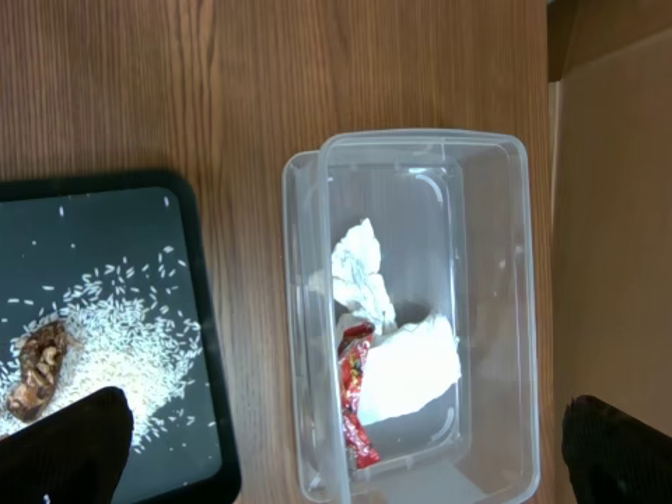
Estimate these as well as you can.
Which of pixel x=387, y=448 or pixel x=199, y=123 is the shorter distance from the camera?

pixel x=199, y=123

9 in: is pixel x=165, y=93 farther than that from the camera?

yes

Am I right that pixel x=321, y=178 is closer to the camera than pixel x=60, y=466, or not?

no

Which is nearer in depth, pixel x=331, y=360 or pixel x=255, y=409?

pixel x=331, y=360

Find the real distance, not the image one, between pixel x=387, y=448 and pixel x=165, y=93.

15.2 in

